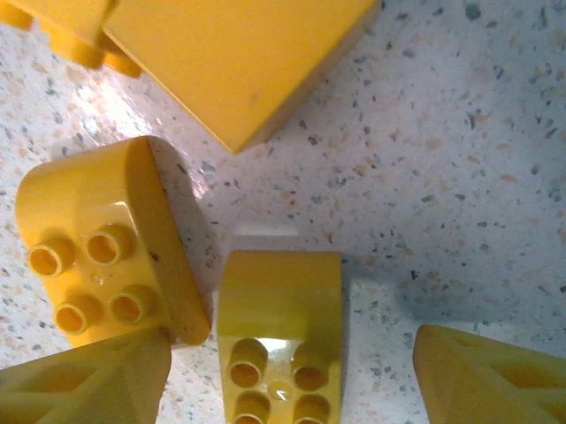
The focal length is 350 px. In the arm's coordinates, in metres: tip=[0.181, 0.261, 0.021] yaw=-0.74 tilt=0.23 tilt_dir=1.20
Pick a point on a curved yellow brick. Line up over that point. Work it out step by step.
Curved yellow brick: pixel (279, 331)
Spot straight below the gripper: (289, 343)
Error right in the picture ≈ -0.002 m
Error up in the picture ≈ 0.006 m
Picture right, in the arm's axes = (cos(yaw), sin(yaw)) = (cos(-0.74), sin(-0.74)) = (0.738, -0.674)
Picture up, in the arm's axes = (-sin(yaw), cos(yaw)) = (0.674, 0.738)
Move = error right × picture right + error up × picture up = -0.002 × (0.738, -0.674) + 0.006 × (0.674, 0.738) = (0.003, 0.006) m
New position = tip + move = (0.181, 0.261) + (0.003, 0.006) = (0.184, 0.267) m
Distance to move = √(0.003² + 0.006²) = 0.007 m
Lined up before the move (within 0.02 m)? 0.007 < 0.02, so yes
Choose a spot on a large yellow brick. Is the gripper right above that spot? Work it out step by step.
Large yellow brick: pixel (230, 53)
Spot straight below the gripper: (289, 343)
Error right in the picture ≈ -0.007 m
Error up in the picture ≈ 0.069 m
Picture right, in the arm's axes = (cos(yaw), sin(yaw)) = (cos(-0.74), sin(-0.74)) = (0.738, -0.674)
Picture up, in the arm's axes = (-sin(yaw), cos(yaw)) = (0.674, 0.738)
Move = error right × picture right + error up × picture up = -0.007 × (0.738, -0.674) + 0.069 × (0.674, 0.738) = (0.041, 0.056) m
New position = tip + move = (0.181, 0.261) + (0.041, 0.056) = (0.222, 0.317) m
Distance to move = √(0.041² + 0.056²) = 0.069 m
Lined up (within 0.02 m)? 0.069 ≥ 0.02, so no
